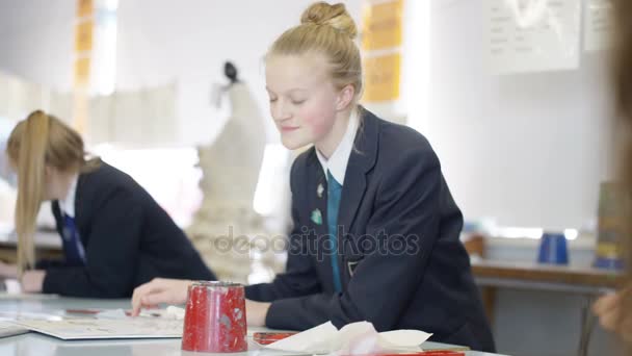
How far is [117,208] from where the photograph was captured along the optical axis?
2.13 metres

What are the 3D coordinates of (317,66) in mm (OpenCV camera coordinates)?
(3, -215, 1502)

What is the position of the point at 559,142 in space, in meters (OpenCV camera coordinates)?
(0.96, -0.14, 3.07)

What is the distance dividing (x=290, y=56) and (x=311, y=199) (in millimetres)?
293

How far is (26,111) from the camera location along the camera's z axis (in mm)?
4809

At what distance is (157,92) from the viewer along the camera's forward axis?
14.2ft

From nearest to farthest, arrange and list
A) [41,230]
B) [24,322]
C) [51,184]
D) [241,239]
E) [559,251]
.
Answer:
[24,322]
[51,184]
[559,251]
[241,239]
[41,230]

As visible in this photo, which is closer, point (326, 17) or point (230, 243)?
point (326, 17)

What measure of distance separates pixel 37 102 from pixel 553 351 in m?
3.38

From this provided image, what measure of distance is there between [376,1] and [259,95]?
773 mm

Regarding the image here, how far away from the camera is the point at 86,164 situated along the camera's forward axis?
2.24m

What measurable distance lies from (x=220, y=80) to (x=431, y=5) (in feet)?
4.00

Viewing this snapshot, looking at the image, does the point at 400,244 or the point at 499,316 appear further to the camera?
the point at 499,316

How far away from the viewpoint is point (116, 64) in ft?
15.1

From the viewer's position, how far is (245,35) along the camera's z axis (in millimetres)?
3977

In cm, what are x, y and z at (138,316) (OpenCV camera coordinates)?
(-33, 26, 146)

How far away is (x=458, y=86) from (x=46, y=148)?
1793mm

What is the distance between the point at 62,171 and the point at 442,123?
5.61 ft

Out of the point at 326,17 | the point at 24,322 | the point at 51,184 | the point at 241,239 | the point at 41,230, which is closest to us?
the point at 24,322

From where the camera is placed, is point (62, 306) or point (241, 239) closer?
point (62, 306)

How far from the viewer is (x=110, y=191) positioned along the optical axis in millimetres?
2150

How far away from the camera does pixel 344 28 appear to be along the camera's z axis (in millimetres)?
1552

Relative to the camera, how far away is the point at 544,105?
311cm
